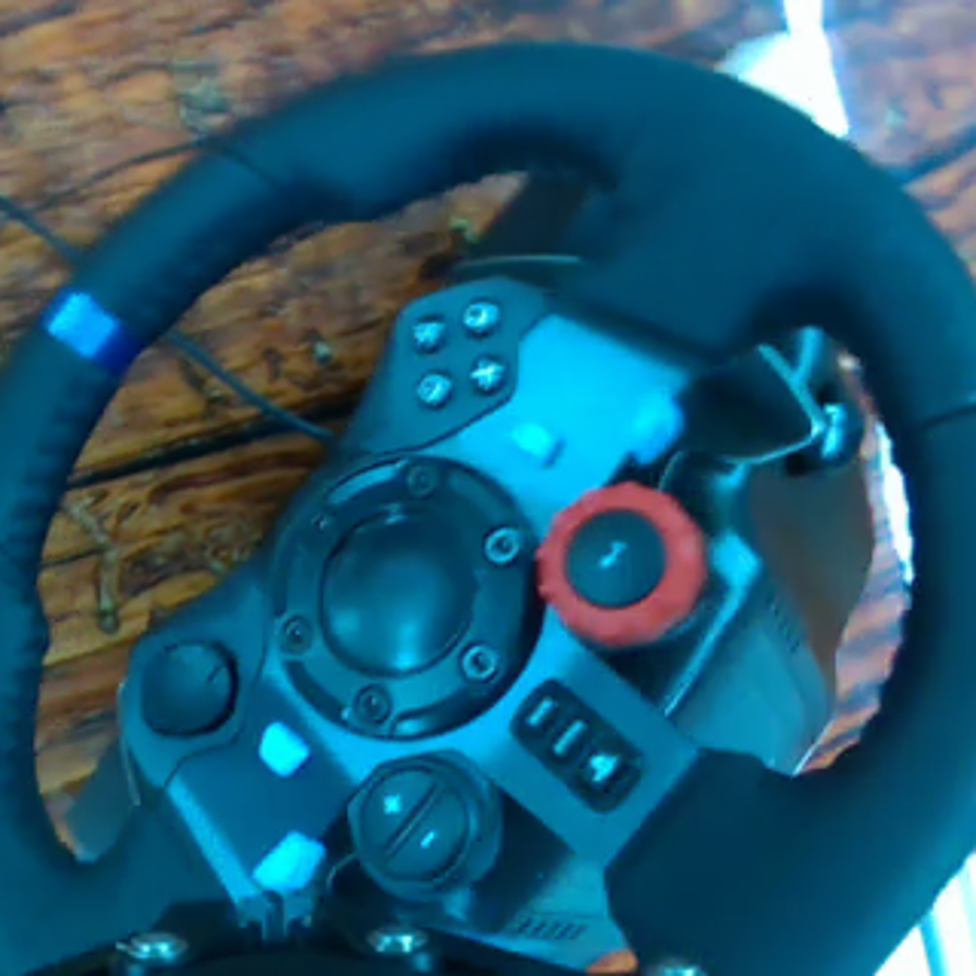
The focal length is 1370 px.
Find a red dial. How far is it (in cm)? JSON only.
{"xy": [623, 553], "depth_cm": 30.0}
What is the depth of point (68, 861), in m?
0.36
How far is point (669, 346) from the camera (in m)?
0.32
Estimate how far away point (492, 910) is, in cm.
32.9
